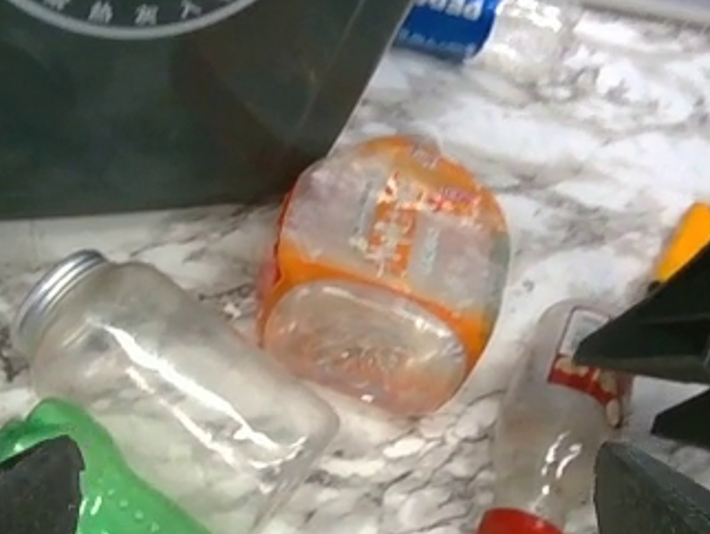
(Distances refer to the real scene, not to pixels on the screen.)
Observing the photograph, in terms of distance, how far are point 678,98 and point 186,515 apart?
22.05 inches

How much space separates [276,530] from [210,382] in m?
0.078

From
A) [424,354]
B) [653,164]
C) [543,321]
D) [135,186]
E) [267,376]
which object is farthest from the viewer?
[653,164]

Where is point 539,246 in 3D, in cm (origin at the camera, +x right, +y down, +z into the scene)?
(11.5, -1.2, 54.2)

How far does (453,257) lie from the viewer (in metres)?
0.439

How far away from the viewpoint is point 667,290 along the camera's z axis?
38.1 cm

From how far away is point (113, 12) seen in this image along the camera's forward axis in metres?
0.330

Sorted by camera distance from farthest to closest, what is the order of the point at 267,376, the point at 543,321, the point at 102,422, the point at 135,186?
1. the point at 543,321
2. the point at 135,186
3. the point at 267,376
4. the point at 102,422

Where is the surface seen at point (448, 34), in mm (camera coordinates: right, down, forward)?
(64, -156, 599)

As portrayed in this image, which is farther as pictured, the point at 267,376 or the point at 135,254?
the point at 135,254

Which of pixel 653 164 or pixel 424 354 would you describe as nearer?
pixel 424 354

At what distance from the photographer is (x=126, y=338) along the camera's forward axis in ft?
1.132

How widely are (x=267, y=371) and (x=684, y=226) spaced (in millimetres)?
353

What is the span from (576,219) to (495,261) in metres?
0.145

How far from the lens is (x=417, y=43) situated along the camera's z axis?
23.91 inches

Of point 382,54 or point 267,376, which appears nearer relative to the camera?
point 267,376

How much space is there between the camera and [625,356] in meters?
0.381

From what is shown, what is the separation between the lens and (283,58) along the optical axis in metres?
0.385

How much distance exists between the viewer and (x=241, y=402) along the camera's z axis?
34.1 cm

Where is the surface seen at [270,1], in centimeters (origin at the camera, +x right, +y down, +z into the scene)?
(-3.3, -10.3, 35.1)

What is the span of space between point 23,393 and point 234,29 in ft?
0.583

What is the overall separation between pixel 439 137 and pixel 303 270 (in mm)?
220

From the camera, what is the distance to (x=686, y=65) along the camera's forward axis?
0.749 meters
